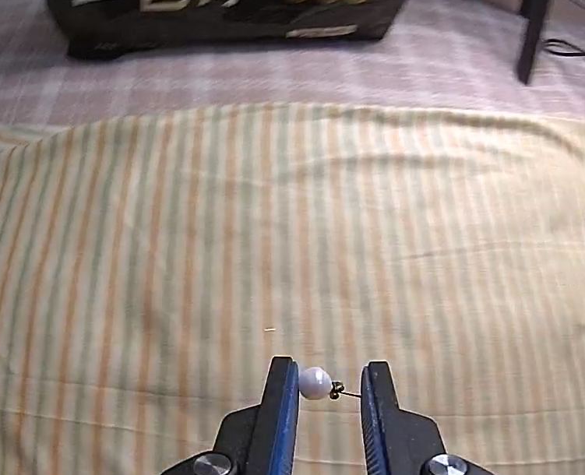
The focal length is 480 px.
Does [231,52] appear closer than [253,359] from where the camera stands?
No

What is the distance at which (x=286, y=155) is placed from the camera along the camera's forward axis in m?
0.260

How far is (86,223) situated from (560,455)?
0.262m

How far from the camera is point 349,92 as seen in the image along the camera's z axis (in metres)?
0.296

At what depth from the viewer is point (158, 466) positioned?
175mm

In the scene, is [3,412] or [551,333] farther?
[551,333]

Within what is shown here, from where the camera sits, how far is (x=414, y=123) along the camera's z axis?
28.5 cm

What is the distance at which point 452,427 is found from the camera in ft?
0.650

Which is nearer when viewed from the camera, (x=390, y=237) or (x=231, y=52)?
(x=390, y=237)

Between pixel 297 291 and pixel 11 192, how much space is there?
0.161 m

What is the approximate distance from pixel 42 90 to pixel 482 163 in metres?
0.281

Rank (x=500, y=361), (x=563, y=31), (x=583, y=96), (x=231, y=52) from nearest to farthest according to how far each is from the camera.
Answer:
(x=500, y=361) < (x=231, y=52) < (x=583, y=96) < (x=563, y=31)

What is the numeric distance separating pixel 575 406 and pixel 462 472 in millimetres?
185

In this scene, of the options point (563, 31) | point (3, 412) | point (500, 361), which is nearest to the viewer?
point (3, 412)

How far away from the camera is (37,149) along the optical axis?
238 millimetres

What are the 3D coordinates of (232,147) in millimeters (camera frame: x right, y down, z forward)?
(-33, -49, 258)

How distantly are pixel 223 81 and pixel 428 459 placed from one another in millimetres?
260

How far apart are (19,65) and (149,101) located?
11.0 cm

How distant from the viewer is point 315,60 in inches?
12.19

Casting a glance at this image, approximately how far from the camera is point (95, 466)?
0.171 metres

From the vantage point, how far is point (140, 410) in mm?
185

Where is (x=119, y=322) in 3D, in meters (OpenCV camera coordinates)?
(-0.078, 0.038, 0.204)

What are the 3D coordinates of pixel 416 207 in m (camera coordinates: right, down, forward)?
(0.067, -0.017, 0.255)
